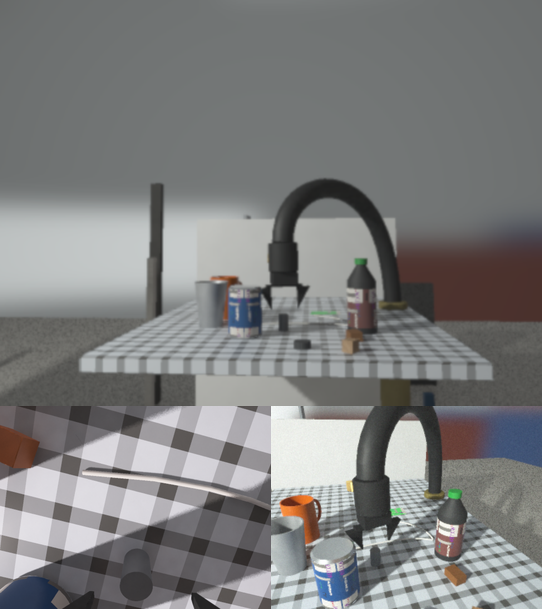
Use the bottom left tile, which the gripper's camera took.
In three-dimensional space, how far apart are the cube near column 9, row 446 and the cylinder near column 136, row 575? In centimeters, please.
12.5

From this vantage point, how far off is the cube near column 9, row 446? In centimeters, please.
12.7

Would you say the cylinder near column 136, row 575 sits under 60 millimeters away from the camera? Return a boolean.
false

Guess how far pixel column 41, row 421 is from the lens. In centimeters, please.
14.5

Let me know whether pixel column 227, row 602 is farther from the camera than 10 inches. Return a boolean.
false

